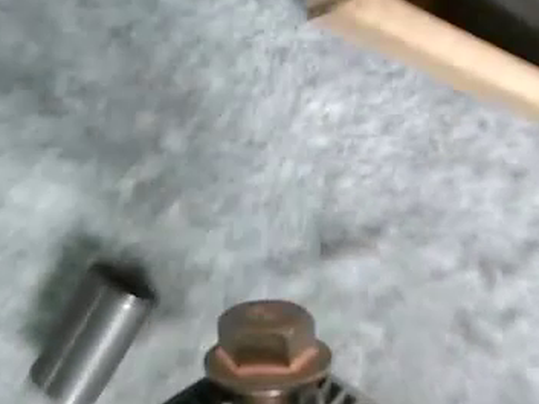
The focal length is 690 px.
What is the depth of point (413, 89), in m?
0.15
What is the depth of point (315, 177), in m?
0.16
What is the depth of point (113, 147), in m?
0.16
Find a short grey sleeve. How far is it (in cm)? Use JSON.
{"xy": [93, 336], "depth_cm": 15.7}
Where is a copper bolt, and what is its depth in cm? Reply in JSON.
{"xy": [267, 377], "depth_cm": 11.8}
